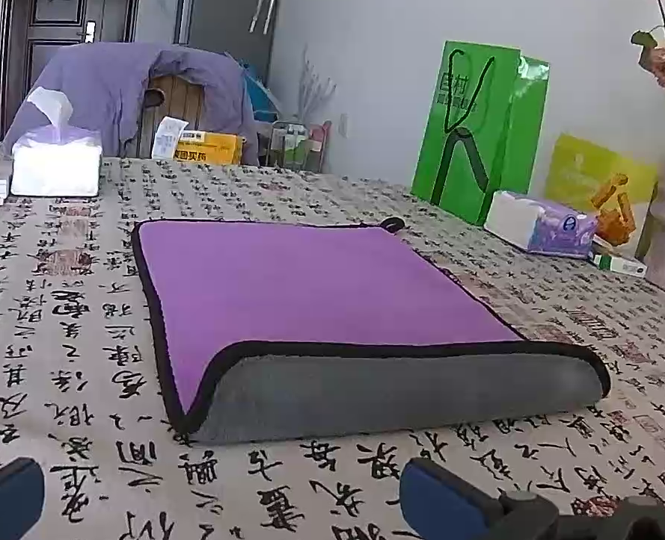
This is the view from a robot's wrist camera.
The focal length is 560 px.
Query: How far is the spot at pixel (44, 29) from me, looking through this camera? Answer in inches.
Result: The spot at pixel (44, 29) sits about 162.5 in away.
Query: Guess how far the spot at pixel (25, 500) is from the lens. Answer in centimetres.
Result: The camera is 10.1 cm from the spot at pixel (25, 500).
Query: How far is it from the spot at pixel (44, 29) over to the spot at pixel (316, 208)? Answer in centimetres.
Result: roughly 466.8 cm
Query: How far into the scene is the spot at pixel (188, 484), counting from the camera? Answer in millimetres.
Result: Its depth is about 224 mm.
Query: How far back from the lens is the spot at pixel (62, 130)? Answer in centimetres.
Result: Somewhere near 57.7 cm.
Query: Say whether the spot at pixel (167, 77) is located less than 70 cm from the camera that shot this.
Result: No
